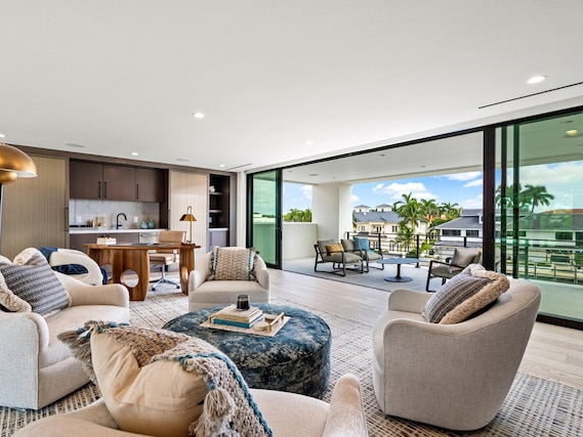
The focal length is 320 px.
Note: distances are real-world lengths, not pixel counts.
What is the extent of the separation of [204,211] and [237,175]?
1.21m

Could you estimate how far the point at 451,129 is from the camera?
4.14 metres

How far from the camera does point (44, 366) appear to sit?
1749 mm

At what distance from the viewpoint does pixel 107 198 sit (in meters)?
6.02

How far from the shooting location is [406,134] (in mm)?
4433

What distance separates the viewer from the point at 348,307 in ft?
13.3

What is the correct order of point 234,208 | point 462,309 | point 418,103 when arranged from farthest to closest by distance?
point 234,208 → point 418,103 → point 462,309

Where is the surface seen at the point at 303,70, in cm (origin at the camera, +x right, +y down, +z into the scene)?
(9, -117, 254)

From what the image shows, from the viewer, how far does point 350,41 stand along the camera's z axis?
2148 mm

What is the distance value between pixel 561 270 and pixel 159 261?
5.20 meters

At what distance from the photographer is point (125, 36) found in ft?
6.64

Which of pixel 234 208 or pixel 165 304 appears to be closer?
pixel 165 304

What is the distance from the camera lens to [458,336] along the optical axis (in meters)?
1.62

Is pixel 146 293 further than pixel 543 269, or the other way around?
pixel 146 293

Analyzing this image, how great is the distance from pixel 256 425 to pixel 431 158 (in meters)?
6.26

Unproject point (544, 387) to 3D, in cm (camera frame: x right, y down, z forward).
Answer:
(168, 112, 222)

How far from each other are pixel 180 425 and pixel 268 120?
3.49 m

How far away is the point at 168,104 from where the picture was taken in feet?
10.6

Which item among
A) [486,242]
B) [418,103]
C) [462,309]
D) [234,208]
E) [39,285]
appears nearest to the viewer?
[462,309]

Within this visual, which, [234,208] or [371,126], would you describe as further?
[234,208]

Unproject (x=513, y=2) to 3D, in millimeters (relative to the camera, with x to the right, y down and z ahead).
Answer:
(1202, -1173, 1803)

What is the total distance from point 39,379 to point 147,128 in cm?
313

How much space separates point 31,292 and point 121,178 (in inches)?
183
